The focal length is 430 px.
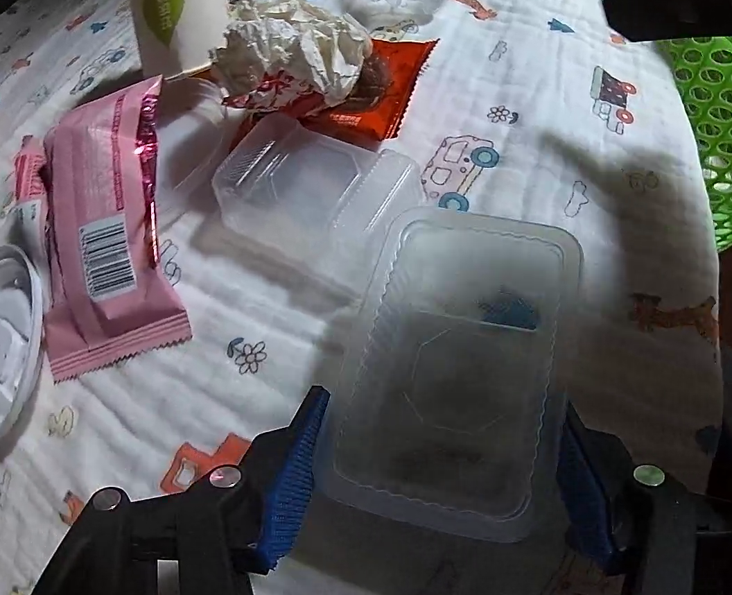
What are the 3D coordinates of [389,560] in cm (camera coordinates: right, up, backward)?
(0.4, -8.6, -12.1)

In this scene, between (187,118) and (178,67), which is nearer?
(178,67)

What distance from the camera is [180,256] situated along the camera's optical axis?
0.567ft

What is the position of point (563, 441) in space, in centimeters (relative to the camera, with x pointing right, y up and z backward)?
(4.7, -3.6, -9.2)

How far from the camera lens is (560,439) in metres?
0.10

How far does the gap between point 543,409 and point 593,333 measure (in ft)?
0.20

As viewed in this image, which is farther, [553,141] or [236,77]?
[553,141]

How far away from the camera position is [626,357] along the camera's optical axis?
0.14 m

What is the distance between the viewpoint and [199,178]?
19.0 centimetres

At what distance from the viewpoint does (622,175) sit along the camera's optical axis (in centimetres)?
17.2

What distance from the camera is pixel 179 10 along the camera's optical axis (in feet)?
0.55

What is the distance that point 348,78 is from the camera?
15.0 cm

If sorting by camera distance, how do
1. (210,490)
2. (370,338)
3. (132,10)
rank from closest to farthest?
(210,490), (370,338), (132,10)

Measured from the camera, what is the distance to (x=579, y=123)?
0.615ft

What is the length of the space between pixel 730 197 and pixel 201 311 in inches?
15.46

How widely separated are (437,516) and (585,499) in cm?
4.0

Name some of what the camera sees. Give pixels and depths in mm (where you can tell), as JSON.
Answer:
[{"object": "paper cup", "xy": [178, 2], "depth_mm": 164}, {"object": "pink wrapper", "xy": [102, 224], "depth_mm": 148}, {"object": "orange wrapper", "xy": [379, 92], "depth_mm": 174}, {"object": "clear plastic tray", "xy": [455, 363]}]

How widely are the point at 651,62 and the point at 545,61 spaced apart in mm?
85
